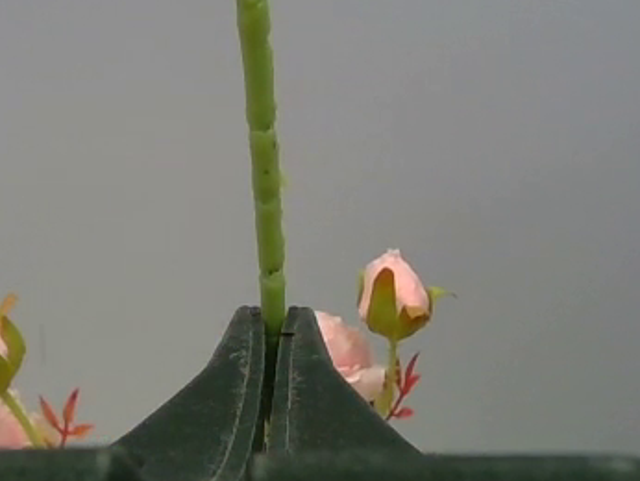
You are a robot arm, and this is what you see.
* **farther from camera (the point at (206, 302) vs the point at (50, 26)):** The point at (206, 302).
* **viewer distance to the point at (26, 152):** 42.1 centimetres.
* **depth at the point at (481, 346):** 49.7 centimetres.
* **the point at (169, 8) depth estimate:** 40.3 centimetres.
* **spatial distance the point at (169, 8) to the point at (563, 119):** 24.4 centimetres.
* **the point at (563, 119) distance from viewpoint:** 44.6 centimetres.
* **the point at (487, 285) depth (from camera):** 48.1 centimetres.
